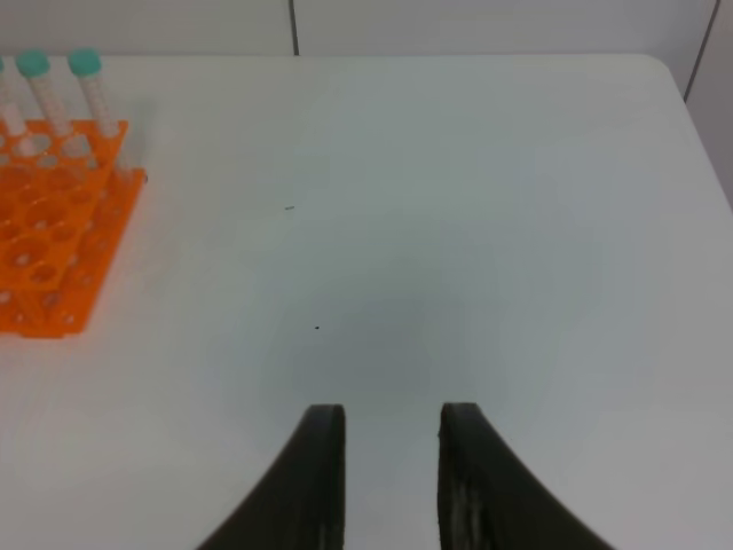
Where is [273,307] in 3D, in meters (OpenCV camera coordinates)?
(-0.067, 0.022, 0.487)

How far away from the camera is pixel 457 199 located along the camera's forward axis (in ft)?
1.839

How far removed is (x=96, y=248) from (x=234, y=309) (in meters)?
0.111

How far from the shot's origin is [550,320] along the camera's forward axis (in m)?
0.479

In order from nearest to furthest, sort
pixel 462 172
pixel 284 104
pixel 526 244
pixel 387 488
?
pixel 387 488, pixel 526 244, pixel 462 172, pixel 284 104

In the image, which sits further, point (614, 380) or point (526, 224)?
point (526, 224)

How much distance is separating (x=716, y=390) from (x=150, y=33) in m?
0.591

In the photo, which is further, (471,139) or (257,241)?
(471,139)

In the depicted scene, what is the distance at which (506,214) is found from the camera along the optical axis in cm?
54.8

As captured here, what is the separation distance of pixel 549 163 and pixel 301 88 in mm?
243

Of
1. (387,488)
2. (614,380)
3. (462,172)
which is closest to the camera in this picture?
(387,488)

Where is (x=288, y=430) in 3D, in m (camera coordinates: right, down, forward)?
(-0.049, 0.093, 0.422)

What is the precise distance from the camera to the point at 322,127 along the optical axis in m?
0.624

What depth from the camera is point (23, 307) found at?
446 mm

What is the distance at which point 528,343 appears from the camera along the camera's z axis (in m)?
0.466

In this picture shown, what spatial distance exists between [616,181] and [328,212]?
0.237 meters

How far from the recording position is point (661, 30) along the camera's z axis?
68.6 cm

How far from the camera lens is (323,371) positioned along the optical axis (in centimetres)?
45.1

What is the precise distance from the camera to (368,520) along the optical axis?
38.6 centimetres

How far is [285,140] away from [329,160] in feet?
0.157

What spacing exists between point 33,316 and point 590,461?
357mm

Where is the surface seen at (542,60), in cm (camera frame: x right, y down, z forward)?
(17.2, -21.4, 69.6)

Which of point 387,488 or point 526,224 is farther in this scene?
point 526,224
